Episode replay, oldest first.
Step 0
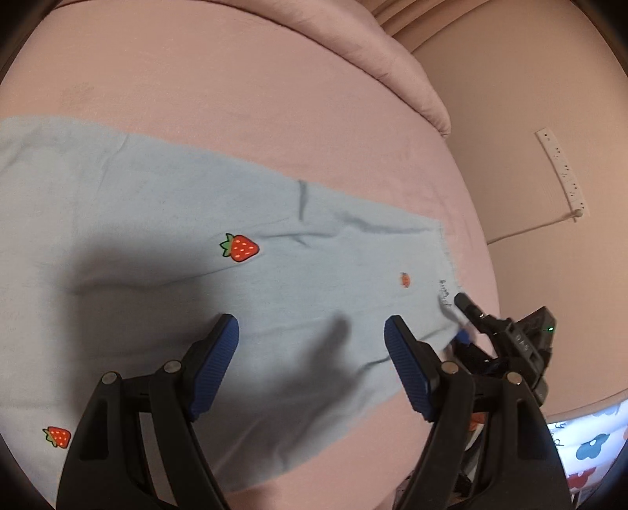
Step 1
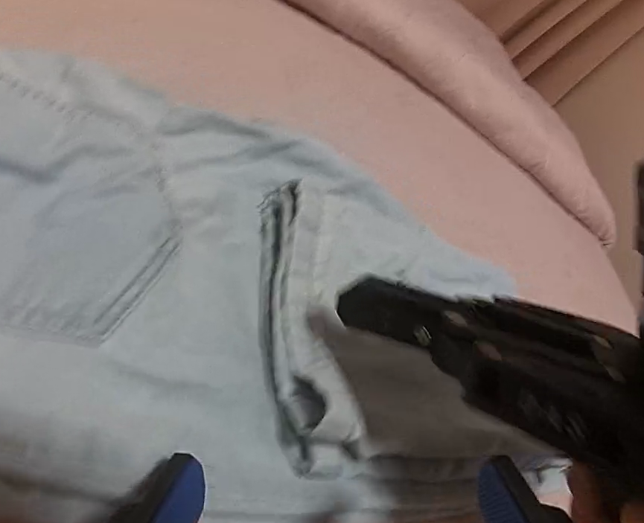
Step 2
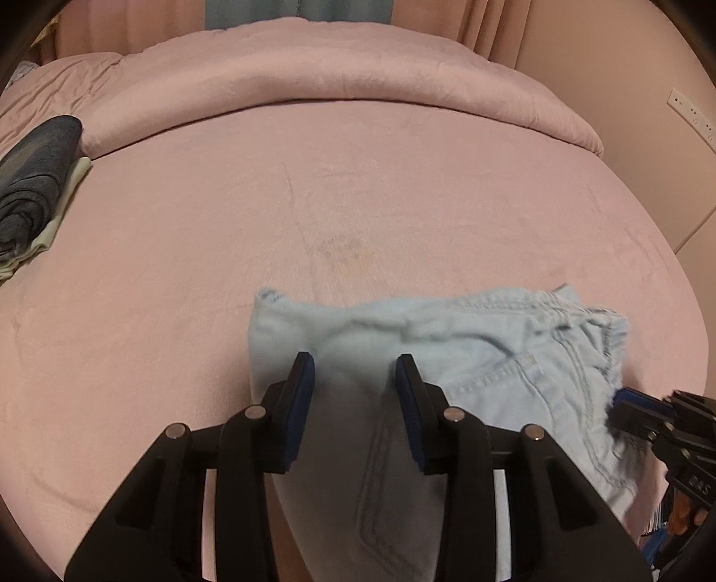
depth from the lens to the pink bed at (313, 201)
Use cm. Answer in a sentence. Its depth is about 21.2 cm.
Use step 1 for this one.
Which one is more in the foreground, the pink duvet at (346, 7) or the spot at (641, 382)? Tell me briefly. Looks like the spot at (641, 382).
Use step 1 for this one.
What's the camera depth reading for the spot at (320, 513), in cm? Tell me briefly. Looks like 15.2 cm.
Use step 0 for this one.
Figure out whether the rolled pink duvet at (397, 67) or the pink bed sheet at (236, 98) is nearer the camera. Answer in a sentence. The pink bed sheet is nearer the lens.
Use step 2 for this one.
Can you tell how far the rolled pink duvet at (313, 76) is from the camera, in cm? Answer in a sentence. The rolled pink duvet at (313, 76) sits about 30.0 cm away.
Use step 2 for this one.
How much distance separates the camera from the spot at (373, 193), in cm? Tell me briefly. Somewhere near 22.6 cm.
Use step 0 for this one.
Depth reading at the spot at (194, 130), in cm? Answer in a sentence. That's 13.6 cm.
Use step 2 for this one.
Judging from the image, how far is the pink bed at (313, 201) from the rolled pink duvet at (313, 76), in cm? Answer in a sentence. It's about 24.9 cm.
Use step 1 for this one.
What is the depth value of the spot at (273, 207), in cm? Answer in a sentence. That's 23.1 cm.
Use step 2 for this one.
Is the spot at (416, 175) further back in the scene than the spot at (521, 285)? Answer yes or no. Yes
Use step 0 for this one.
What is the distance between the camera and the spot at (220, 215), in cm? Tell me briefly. 12.2 cm or so.
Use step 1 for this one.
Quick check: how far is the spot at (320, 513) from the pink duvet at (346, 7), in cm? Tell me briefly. About 55.7 cm, straight-line.
